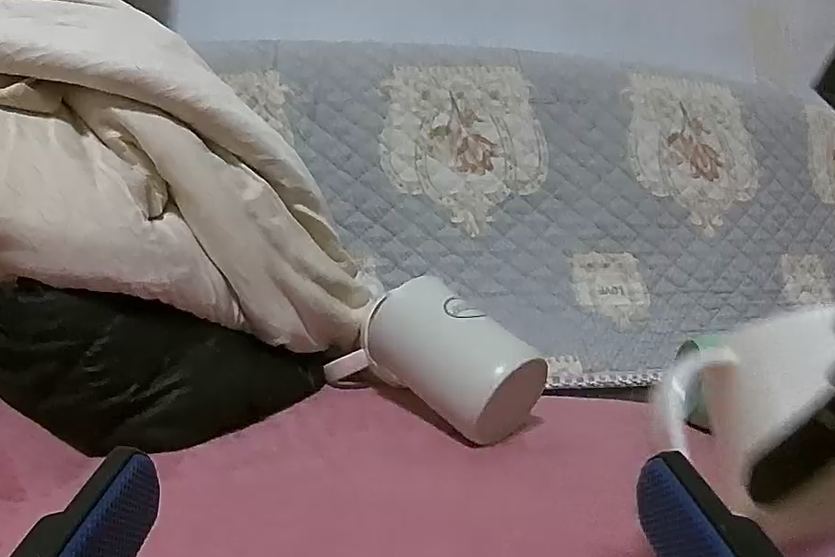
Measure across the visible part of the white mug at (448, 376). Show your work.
Real span ≈ 13.4 cm
Edges: (365, 316), (518, 428)
Span in the image = √((518 − 365)² + (428 − 316)²) = 190 px
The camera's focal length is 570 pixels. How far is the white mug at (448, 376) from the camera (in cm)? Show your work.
Depth = focal length × real span / span in the image = 570 × 13.4 / 190 = 40.2 cm
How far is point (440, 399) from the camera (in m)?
0.37
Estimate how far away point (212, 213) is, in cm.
37.0
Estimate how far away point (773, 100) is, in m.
0.61
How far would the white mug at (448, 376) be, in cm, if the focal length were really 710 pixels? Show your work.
Depth = focal length × real span / span in the image = 710 × 13.4 / 190 = 50.1 cm
